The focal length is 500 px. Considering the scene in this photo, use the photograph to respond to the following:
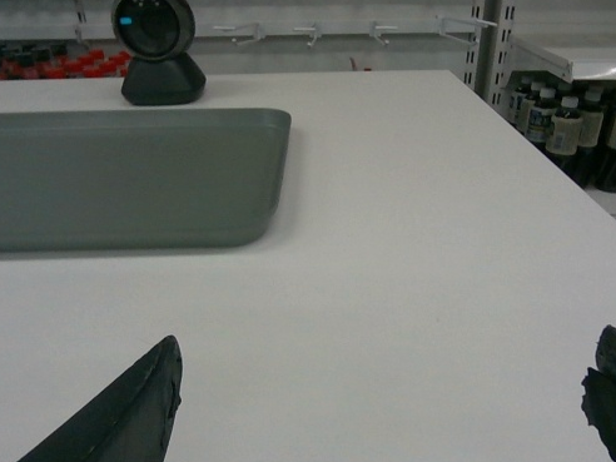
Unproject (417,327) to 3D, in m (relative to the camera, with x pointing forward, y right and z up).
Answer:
(0.248, 0.055, -0.048)

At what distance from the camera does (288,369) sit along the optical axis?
227 millimetres

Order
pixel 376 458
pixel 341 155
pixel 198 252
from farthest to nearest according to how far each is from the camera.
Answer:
pixel 341 155
pixel 198 252
pixel 376 458

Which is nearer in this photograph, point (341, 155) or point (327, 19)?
point (341, 155)

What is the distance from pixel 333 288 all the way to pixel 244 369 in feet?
0.24

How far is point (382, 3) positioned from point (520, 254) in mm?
1055

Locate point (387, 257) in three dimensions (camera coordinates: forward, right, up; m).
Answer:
(0.306, 0.050, -0.016)

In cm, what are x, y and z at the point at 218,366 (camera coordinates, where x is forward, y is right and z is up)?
(23.2, -4.1, -6.2)

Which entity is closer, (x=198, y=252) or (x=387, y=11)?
(x=198, y=252)

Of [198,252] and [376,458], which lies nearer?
[376,458]

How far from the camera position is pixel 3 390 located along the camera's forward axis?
233mm

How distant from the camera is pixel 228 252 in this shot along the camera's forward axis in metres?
0.33

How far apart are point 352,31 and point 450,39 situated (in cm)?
23.9

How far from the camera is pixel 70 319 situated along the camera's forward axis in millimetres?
276

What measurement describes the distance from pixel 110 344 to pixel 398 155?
0.31 m

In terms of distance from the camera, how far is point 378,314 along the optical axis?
25.9 cm

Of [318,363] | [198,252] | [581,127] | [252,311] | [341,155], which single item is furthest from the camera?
[581,127]

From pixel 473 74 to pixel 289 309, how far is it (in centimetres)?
110.8

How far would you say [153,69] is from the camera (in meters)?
0.62

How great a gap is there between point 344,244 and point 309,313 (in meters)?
0.07

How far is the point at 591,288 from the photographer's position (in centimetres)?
27.0

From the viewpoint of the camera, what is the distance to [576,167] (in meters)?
1.06

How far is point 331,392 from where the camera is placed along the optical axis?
21.4 cm
